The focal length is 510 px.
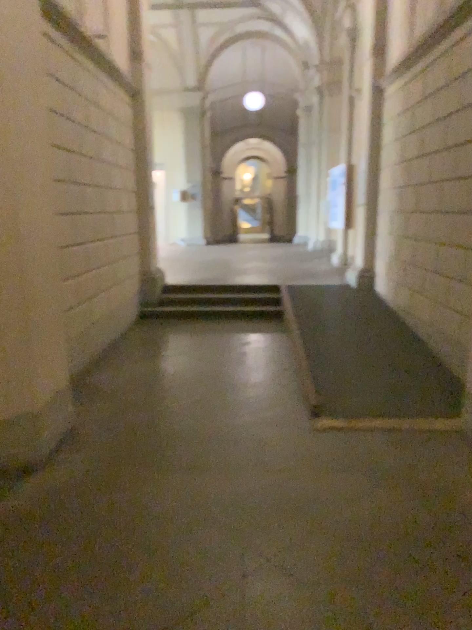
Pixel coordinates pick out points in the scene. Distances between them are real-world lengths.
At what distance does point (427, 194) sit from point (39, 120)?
11.0 feet

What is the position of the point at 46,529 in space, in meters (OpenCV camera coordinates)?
(-0.90, 1.06, 2.46)

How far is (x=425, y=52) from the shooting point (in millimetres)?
4852

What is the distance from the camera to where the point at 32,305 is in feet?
10.1

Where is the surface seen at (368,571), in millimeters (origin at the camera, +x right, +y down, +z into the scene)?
(564, 1107, 2168)

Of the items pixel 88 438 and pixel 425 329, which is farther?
pixel 425 329

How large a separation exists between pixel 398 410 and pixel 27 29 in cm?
349

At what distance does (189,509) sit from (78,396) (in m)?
1.96

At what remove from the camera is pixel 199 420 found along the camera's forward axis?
148 inches

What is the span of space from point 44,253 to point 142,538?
1849 mm

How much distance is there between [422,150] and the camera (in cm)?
489

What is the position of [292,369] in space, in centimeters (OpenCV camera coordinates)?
(54, 58, 486)

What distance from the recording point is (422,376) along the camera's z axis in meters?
4.40

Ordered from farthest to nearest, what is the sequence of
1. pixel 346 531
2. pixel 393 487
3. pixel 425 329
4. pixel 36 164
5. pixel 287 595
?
pixel 425 329, pixel 36 164, pixel 393 487, pixel 346 531, pixel 287 595

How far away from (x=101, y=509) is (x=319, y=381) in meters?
2.29

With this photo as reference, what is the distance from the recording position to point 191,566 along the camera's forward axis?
2.21 meters

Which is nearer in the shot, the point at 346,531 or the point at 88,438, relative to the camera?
the point at 346,531

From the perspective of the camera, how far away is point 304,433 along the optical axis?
3.53 m

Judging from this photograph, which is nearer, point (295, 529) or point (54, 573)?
point (54, 573)

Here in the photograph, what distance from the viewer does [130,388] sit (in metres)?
4.43

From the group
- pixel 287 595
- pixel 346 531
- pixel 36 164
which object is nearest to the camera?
pixel 287 595

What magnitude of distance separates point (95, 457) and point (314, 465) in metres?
1.34

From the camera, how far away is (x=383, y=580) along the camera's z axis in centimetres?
211
